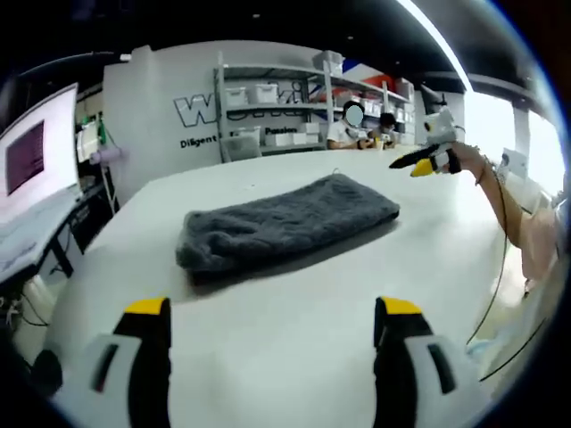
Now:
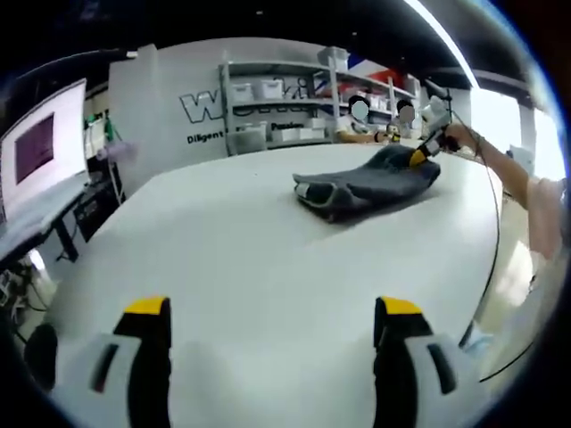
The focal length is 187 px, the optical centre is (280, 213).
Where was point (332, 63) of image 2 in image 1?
[327, 68]
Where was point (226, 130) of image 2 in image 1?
[219, 135]
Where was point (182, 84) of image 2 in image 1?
[176, 87]
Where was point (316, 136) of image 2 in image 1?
[309, 141]
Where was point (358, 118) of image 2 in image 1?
[352, 123]
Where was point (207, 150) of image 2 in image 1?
[200, 155]
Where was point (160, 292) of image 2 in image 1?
hidden
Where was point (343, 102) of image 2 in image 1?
[338, 107]
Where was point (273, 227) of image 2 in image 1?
hidden
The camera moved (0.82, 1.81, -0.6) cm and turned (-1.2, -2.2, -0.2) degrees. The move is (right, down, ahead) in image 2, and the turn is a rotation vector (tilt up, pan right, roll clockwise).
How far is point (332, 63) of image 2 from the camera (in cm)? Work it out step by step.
Same point in image 1: (327, 68)
Lens distortion: too large to triangulate
Depth ≈ 197.0 cm
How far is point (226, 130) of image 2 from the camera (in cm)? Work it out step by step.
Same point in image 1: (219, 135)
Lens distortion: too large to triangulate
Depth ≈ 240.8 cm
